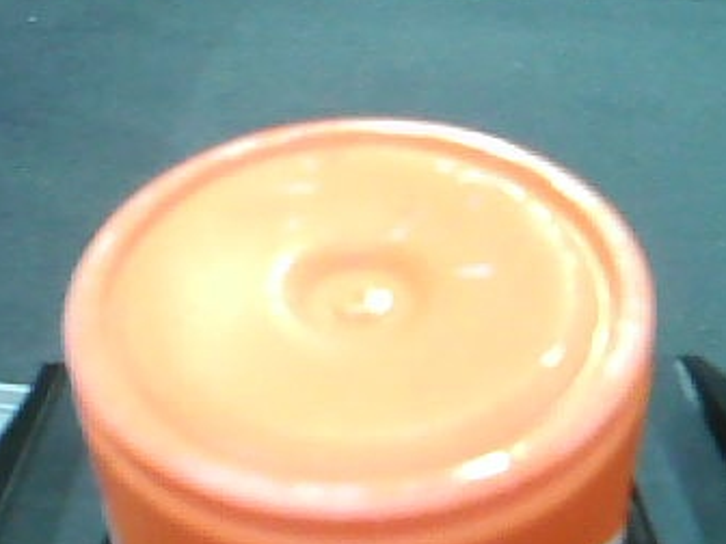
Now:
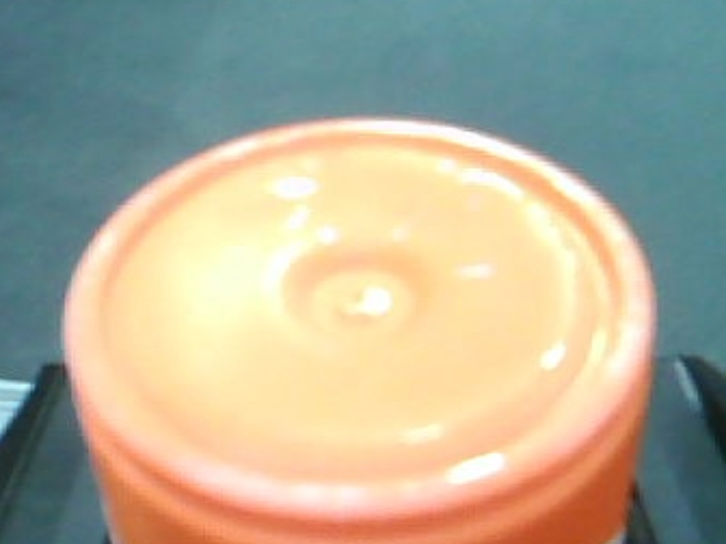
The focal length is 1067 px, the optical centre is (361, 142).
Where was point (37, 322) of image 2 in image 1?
[31, 332]
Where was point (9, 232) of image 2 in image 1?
[7, 245]
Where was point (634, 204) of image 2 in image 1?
hidden
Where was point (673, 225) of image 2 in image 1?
[653, 259]
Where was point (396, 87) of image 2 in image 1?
hidden
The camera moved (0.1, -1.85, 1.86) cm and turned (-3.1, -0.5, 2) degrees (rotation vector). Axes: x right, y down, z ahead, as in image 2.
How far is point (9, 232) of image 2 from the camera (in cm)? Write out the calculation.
Same point in image 1: (7, 245)
Lens distortion: small
With the camera's turn undone = (7, 245) rotated by (3.1, 0.5, -2) degrees = (21, 199)
Parallax in y = 199 - 232 = -33 px
Pixels from centre = 199 - 142 = 57 px
Depth = (focal length * move down - pixels from centre * move ahead) / parallax = (1067 * (-1.85) - 57 * 1.86) / (-33) = (-1973.95 - 106.02) / (-33) = -2079.97 / (-33) = 63.0 cm
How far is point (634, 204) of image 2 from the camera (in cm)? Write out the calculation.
Same point in image 1: hidden, so can't triangulate
Estimated depth ≈ 60.9 cm
